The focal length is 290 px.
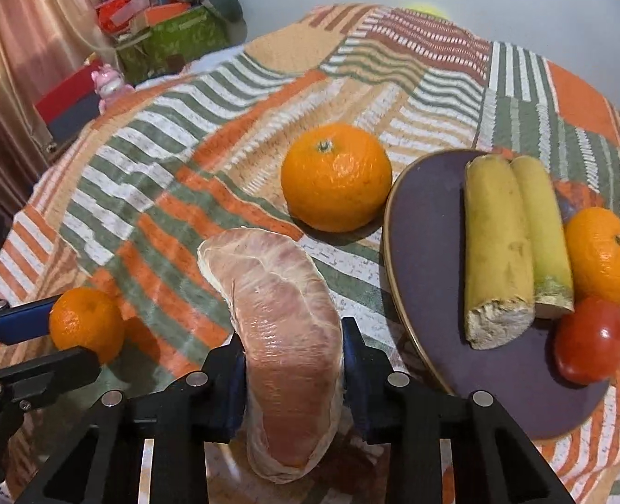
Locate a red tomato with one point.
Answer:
(589, 347)

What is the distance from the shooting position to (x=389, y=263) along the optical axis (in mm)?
121

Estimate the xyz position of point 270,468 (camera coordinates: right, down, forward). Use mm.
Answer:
(-12, 72, 75)

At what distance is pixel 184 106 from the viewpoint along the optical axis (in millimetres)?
222

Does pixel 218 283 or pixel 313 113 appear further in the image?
pixel 313 113

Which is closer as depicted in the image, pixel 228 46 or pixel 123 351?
pixel 123 351

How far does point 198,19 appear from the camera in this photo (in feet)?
3.139

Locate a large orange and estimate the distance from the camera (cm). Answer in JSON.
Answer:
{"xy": [336, 176], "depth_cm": 13.4}

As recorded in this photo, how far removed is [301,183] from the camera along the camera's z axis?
142mm

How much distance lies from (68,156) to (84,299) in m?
0.242

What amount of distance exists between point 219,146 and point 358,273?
0.453 ft

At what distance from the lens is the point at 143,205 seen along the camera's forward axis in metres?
0.180

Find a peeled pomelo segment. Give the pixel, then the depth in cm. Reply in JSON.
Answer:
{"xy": [277, 301], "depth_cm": 10.2}

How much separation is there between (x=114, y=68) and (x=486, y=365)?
0.996 metres

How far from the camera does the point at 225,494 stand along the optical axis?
0.089 m

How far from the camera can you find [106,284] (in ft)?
0.442

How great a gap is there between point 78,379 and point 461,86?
39.6 centimetres

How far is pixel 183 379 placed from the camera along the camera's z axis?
73 mm

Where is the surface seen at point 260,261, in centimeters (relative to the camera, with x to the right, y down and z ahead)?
(-1.9, 0.4, 11.1)
